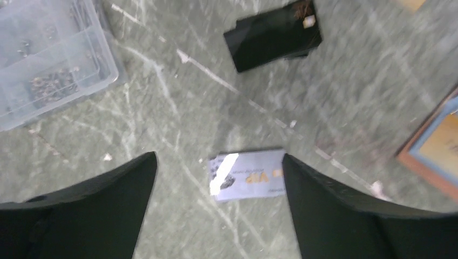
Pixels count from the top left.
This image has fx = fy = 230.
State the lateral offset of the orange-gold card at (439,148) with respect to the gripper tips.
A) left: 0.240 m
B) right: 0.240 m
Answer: B)
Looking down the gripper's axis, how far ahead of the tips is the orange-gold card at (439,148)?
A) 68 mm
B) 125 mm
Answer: A)
